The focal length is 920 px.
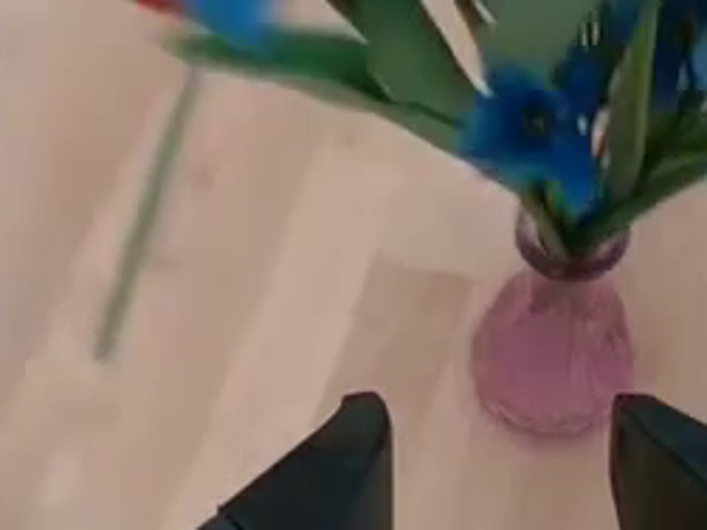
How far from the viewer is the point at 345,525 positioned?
7.3 cm

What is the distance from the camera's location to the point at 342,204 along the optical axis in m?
0.456

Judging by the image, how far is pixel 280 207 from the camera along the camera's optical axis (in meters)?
0.460

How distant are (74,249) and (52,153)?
0.060m

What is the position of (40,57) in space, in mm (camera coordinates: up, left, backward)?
(114, 172, -519)

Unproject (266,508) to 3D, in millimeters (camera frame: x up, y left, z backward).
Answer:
(-20, 7, -75)

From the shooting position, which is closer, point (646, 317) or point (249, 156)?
point (646, 317)

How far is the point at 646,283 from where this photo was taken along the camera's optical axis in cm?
41.7

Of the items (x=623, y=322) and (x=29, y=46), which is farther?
(x=29, y=46)

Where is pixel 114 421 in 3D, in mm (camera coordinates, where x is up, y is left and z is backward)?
(-72, 109, -424)

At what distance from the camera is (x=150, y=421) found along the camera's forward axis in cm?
42.2

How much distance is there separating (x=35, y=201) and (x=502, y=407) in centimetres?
26.0

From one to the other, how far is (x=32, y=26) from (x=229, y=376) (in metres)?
0.246

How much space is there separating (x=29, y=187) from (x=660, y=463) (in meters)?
0.448

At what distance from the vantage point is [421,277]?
1.422 ft

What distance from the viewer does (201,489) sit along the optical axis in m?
0.405

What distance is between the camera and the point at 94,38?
1.708ft

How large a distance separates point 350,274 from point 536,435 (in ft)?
0.381

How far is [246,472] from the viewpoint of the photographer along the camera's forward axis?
0.405 metres

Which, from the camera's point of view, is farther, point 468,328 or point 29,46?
point 29,46

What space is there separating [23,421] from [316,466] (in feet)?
1.249
